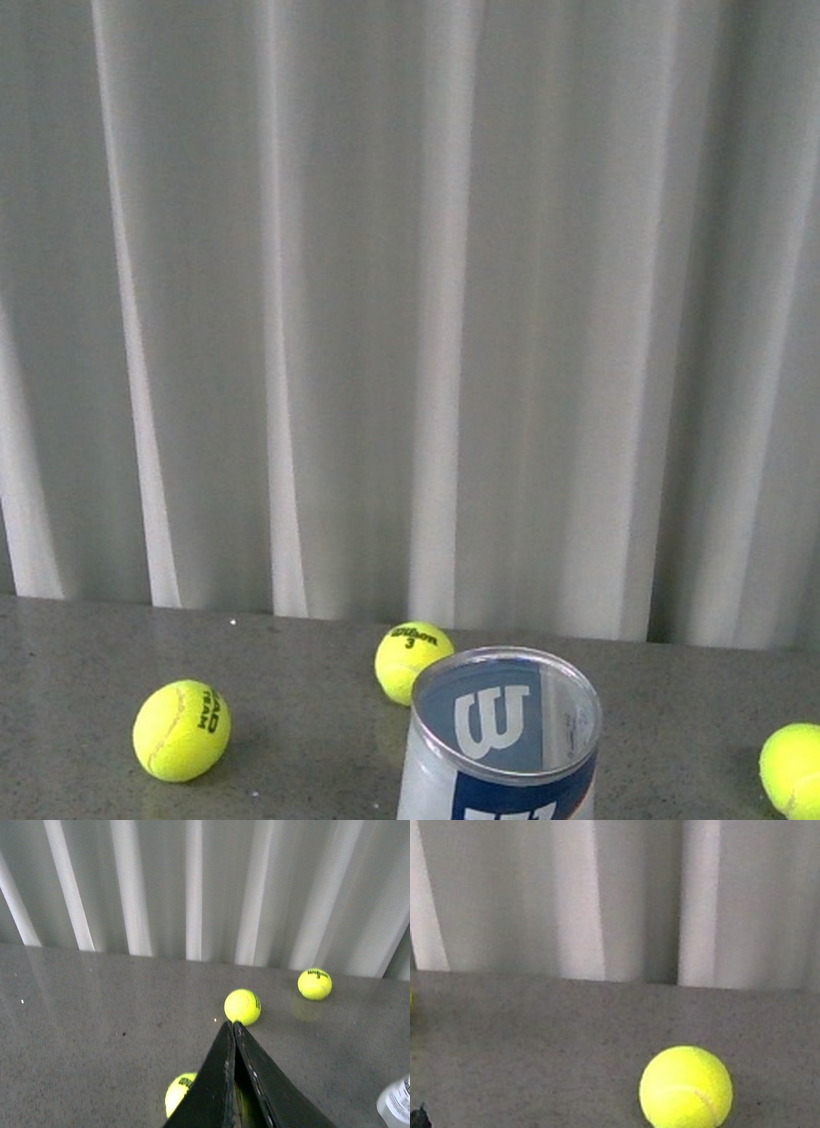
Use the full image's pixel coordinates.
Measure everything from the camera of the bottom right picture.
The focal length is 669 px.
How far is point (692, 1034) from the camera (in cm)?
62.2
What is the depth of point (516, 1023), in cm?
63.6
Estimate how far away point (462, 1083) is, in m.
0.555
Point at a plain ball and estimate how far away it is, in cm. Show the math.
Location: (685, 1091)
Edge pixels: (652, 1125), (719, 1059)
Size in pixels = √((719 − 652)² + (1125 − 1059)²) = 94 px
True size ≈ 6.8 cm
Distance from the camera = focal length × true size ÷ size in pixels = 669 × 6.8 ÷ 94 = 48.4 cm
